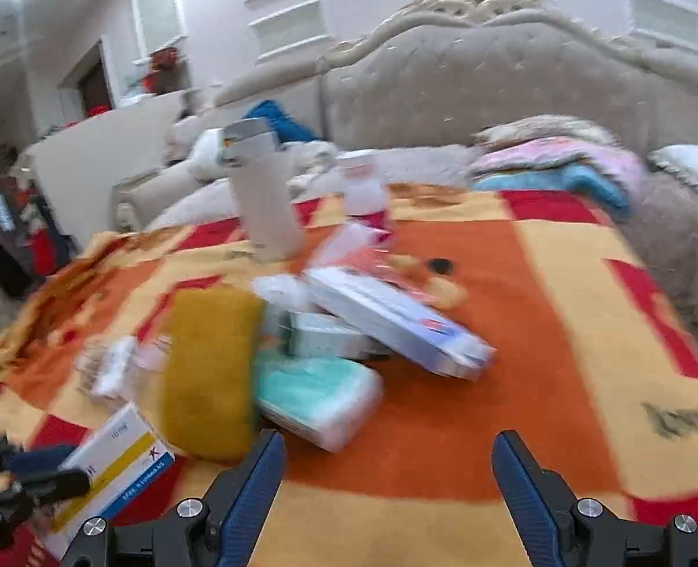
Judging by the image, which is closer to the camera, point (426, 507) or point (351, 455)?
point (426, 507)

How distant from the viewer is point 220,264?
1.520 feet

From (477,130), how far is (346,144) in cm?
60.8

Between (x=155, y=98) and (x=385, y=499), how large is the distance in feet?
7.750

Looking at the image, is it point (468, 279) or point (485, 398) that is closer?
point (485, 398)

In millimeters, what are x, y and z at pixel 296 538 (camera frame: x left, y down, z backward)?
(29, 123, -142)

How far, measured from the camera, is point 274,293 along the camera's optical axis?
0.233 metres

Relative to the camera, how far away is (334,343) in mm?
222

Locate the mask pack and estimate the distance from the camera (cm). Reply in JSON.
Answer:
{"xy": [317, 397], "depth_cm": 19.2}

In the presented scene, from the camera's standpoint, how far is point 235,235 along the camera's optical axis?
1.810 feet

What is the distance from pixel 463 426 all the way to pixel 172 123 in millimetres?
2352

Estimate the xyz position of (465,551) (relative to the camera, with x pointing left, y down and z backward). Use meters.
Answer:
(-0.049, 0.115, -0.117)

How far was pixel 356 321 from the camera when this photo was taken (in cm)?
22.5

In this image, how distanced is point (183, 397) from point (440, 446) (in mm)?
153

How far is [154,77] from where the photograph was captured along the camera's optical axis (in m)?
1.767

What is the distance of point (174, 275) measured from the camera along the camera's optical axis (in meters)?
0.480

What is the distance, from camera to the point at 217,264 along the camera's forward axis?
1.530ft

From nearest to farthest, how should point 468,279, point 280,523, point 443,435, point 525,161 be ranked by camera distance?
point 280,523, point 443,435, point 468,279, point 525,161
